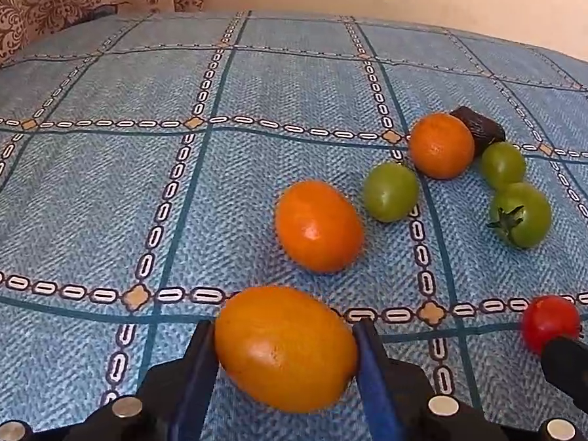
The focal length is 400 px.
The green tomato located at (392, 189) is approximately 2.7 centimeters in width.
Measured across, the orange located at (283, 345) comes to 4.2 centimeters.
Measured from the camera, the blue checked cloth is 19.5 centimeters away.
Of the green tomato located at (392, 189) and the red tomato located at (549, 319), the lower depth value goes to the red tomato.
